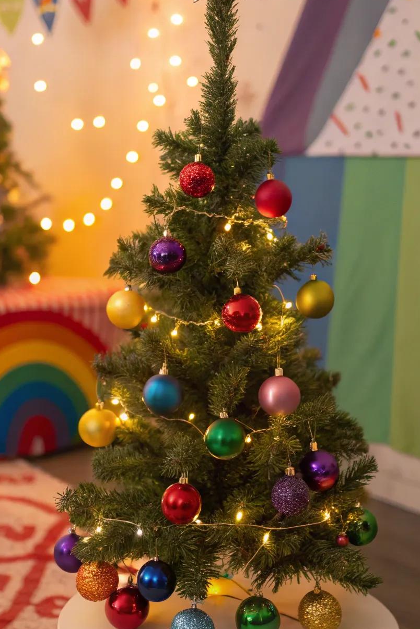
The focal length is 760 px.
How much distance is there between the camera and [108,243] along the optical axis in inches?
141

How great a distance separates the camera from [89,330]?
2.99 metres

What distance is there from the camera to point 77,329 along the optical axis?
2958 millimetres

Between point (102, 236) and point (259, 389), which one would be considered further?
point (102, 236)

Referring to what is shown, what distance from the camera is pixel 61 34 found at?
3.51m

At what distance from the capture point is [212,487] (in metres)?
1.31

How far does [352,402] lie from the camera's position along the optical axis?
261 cm

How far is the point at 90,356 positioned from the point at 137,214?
2.45 ft

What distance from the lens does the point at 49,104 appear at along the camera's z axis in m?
3.63

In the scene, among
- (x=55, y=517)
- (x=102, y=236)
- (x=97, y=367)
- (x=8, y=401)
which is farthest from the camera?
(x=102, y=236)

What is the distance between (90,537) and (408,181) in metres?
1.63

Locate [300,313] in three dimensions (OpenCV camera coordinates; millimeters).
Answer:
(161, -2, 1356)

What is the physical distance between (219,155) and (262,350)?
1.12ft

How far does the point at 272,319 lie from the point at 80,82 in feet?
8.45

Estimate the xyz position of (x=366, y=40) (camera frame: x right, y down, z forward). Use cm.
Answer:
(51, -89, 246)

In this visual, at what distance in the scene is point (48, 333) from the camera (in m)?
2.89

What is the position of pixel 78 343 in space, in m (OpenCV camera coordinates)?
(-0.51, 0.11, 2.97)

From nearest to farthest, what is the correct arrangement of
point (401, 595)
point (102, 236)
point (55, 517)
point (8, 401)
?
point (401, 595) < point (55, 517) < point (8, 401) < point (102, 236)

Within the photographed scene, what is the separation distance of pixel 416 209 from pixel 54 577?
1.51 metres

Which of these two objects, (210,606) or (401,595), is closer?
(210,606)

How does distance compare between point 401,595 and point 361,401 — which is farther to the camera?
point 361,401

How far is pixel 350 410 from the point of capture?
2633mm

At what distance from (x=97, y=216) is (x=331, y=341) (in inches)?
56.9
